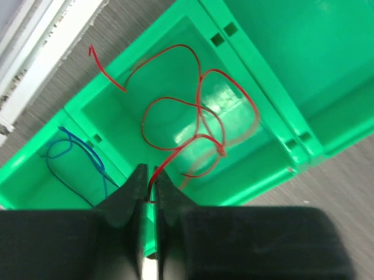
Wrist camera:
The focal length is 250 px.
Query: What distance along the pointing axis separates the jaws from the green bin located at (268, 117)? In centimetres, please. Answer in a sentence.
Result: Ignoring sideways offset, the green bin located at (268, 117) is ahead of the fingertips along the approach axis by 4.1 cm.
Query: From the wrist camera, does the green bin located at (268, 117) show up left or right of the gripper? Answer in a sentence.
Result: The lateral correction needed for the green bin located at (268, 117) is to the right.
